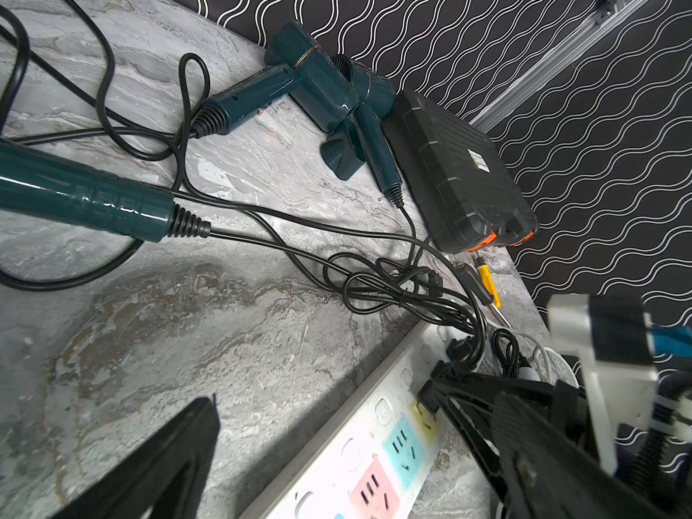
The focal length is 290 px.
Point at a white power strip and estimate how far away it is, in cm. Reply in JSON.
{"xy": [353, 479], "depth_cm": 19.2}
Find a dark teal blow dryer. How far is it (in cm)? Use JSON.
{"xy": [347, 97], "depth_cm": 37.5}
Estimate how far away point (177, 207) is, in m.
0.191
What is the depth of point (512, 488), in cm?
8.7
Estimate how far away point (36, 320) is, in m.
0.154
